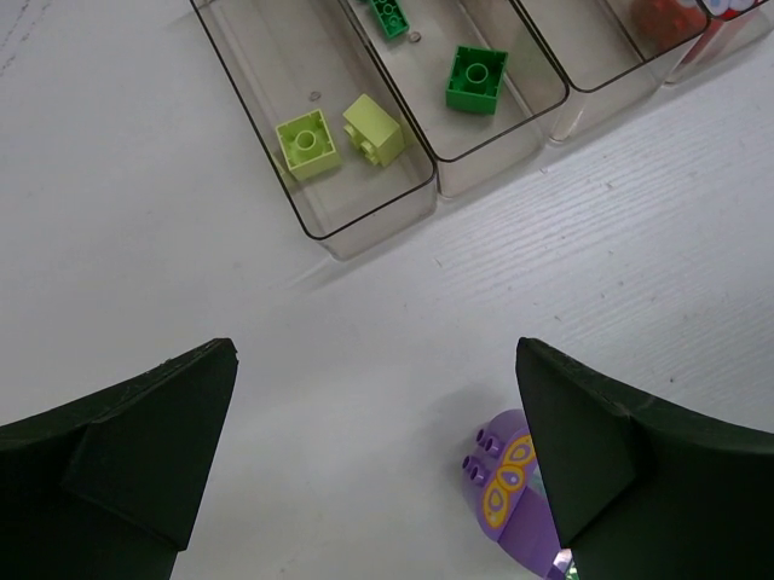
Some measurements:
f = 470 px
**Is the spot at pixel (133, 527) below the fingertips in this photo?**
Yes

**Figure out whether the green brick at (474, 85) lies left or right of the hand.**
Right

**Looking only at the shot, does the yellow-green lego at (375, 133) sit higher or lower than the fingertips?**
Higher

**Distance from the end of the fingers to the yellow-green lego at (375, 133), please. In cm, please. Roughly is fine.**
17 cm

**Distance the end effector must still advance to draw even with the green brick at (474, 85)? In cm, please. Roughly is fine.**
20 cm

